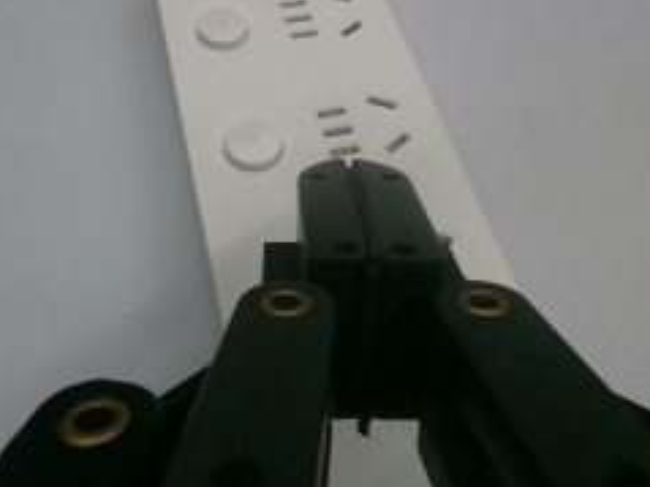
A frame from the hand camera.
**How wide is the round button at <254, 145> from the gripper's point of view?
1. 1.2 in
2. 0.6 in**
2

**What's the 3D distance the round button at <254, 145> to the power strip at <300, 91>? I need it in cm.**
2.3 cm.

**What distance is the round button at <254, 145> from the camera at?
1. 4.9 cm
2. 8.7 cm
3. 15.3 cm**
3

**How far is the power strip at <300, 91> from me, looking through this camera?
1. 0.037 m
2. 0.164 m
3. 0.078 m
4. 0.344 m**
2

